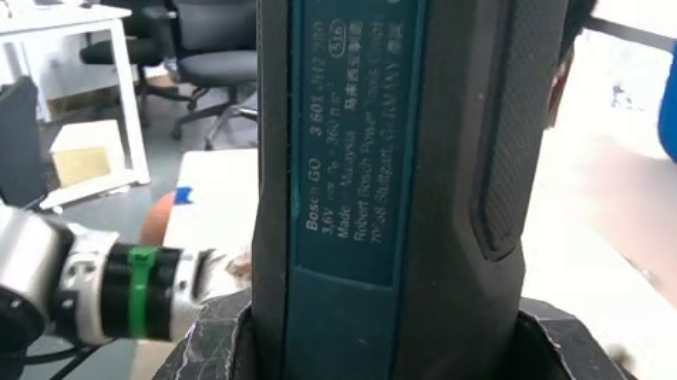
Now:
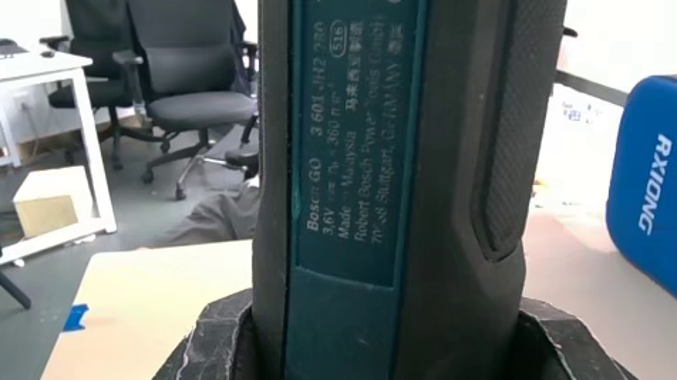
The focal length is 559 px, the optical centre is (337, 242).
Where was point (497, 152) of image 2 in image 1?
on the gripper
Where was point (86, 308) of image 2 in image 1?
[190, 190]
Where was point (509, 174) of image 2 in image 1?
on the gripper
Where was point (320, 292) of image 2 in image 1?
on the gripper
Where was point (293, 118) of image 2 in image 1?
on the gripper
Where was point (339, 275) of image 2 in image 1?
on the gripper
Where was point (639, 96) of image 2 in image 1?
out of view
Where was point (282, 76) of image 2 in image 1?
on the gripper
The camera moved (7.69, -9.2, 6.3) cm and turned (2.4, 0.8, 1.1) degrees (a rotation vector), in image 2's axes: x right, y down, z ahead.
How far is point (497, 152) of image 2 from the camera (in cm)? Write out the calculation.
Same point in image 1: it moves with the camera, so can't triangulate
Estimated depth ≈ 6.0 cm
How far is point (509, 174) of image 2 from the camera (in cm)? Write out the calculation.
Same point in image 1: it moves with the camera, so can't triangulate
Estimated depth ≈ 6.1 cm
